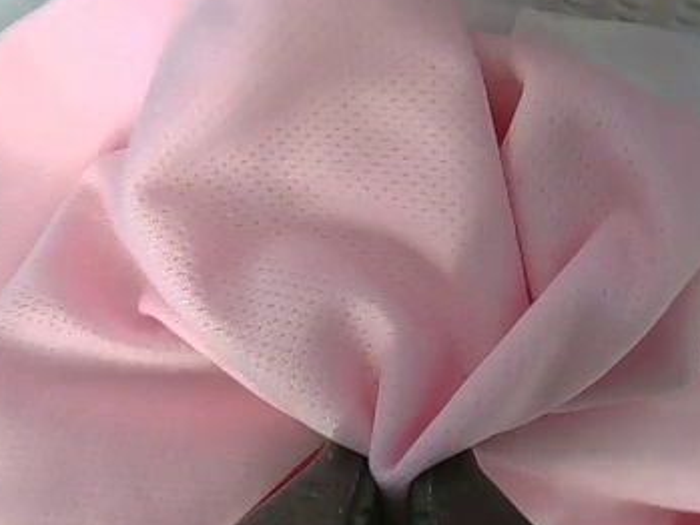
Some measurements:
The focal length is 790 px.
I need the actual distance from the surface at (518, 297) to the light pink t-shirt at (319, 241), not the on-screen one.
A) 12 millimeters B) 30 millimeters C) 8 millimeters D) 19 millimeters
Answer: B)
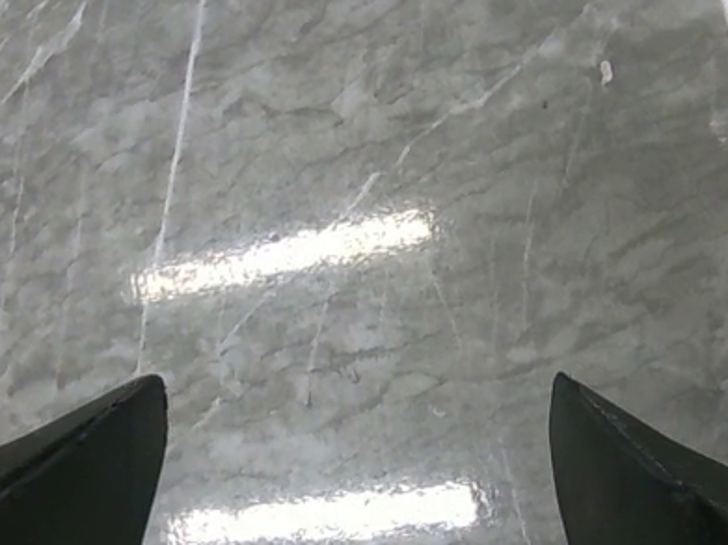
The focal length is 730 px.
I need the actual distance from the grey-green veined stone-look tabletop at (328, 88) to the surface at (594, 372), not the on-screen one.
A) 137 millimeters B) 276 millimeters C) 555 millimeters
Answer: A)
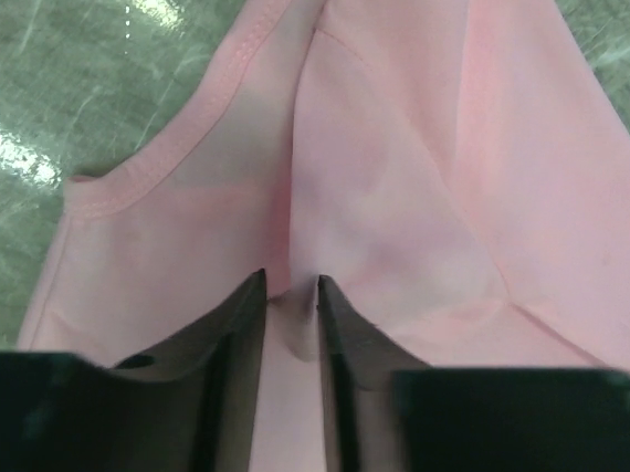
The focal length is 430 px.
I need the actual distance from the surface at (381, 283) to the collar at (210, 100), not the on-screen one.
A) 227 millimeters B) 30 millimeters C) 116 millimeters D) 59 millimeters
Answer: C)
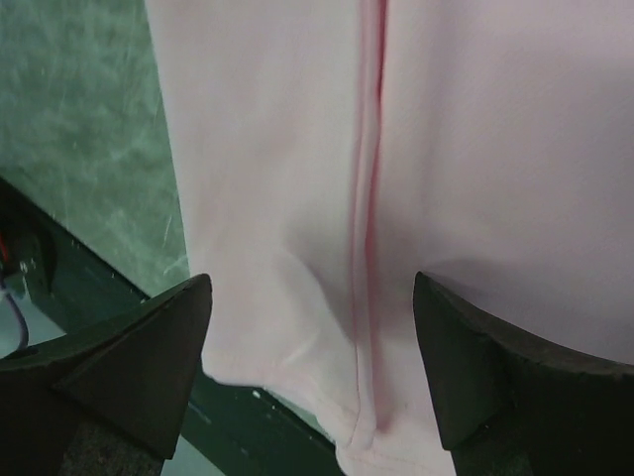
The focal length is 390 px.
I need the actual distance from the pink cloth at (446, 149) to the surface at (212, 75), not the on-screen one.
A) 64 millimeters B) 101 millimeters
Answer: B)
